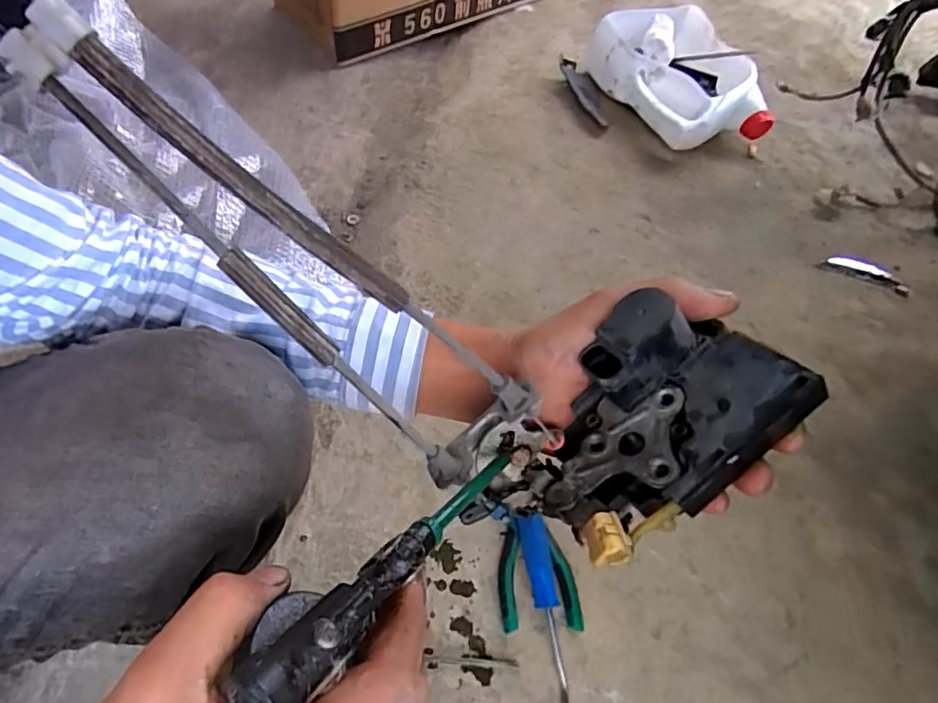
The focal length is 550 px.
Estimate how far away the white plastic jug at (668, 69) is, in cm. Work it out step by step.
Edge pixels: (618, 10), (752, 143)
Actual span ≈ 32.7 cm
Span in the image = √((752 − 618)² + (143 − 10)²) = 189 px
Distance = focal length × actual span / span in the image = 550 × 32.7 / 189 = 95.2 cm
